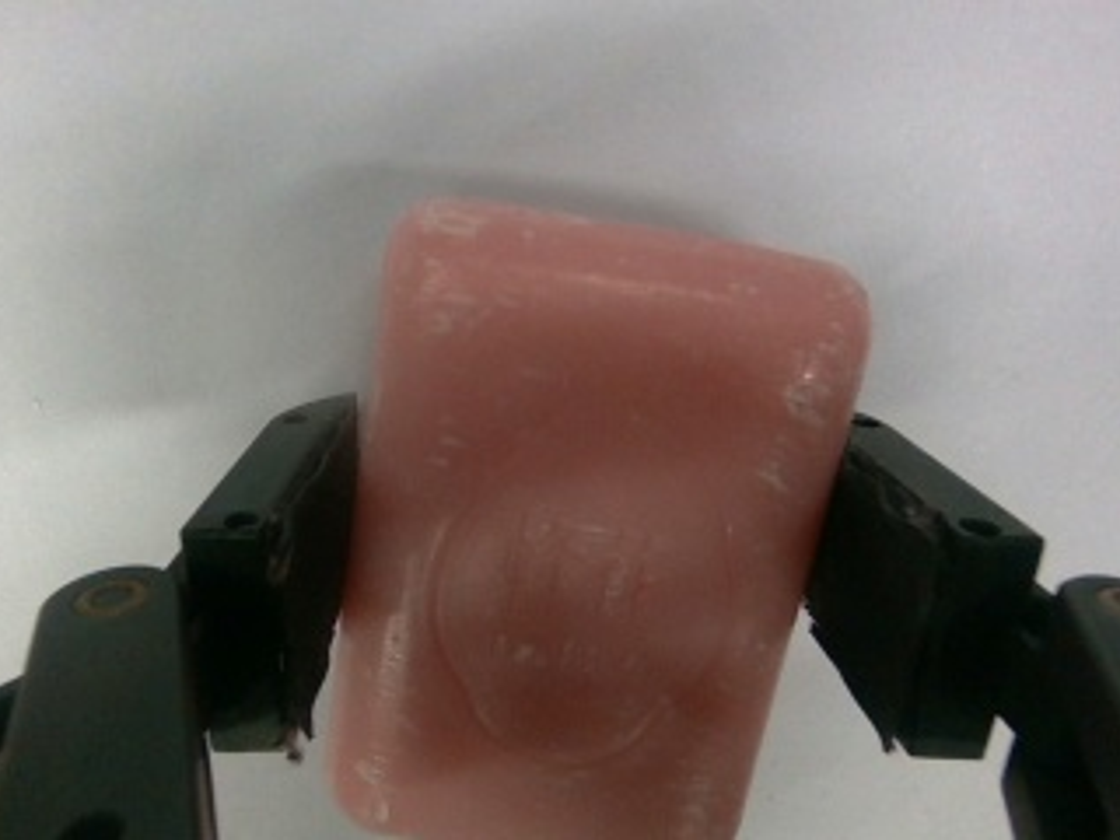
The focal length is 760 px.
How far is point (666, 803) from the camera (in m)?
0.081
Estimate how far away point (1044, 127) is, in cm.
10.0
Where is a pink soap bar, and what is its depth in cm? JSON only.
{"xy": [621, 365], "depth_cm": 7.1}
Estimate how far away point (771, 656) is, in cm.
7.9
